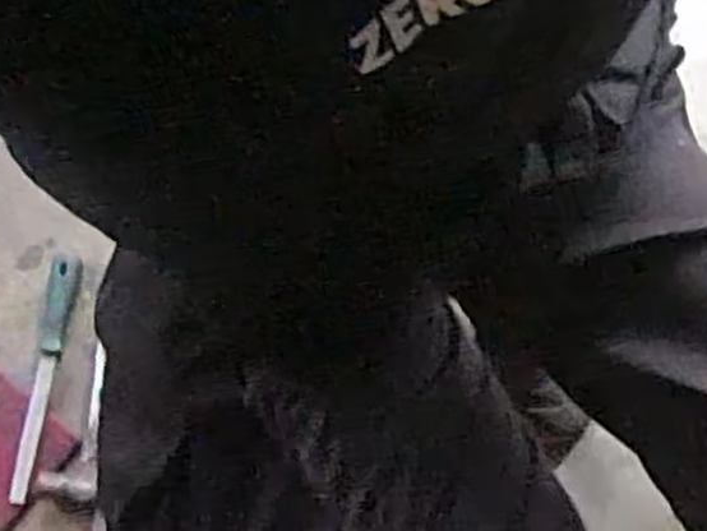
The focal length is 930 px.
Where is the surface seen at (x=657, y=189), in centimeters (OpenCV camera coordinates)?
(17.5, -4.3, 54.0)

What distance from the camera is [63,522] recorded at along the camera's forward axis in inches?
31.89

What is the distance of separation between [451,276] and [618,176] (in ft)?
0.404

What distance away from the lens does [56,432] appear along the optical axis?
821 mm

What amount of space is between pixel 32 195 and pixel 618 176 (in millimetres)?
571

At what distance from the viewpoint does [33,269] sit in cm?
86.3

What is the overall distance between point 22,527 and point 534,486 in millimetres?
610

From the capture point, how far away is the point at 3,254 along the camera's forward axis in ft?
2.817

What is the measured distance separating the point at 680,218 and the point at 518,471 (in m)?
0.267

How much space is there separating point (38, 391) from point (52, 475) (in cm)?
7.9

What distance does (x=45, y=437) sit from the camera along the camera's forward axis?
0.821 meters

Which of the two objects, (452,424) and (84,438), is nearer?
(452,424)

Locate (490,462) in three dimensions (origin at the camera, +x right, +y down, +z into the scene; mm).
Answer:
(50, 72, 336)

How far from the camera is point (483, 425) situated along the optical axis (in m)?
0.342

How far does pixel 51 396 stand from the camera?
832mm

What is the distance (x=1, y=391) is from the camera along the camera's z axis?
0.829 m

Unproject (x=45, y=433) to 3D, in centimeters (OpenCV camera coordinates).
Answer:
(-27.7, 15.1, 82.0)

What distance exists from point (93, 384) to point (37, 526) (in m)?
0.134

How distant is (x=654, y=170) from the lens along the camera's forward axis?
21.46 inches
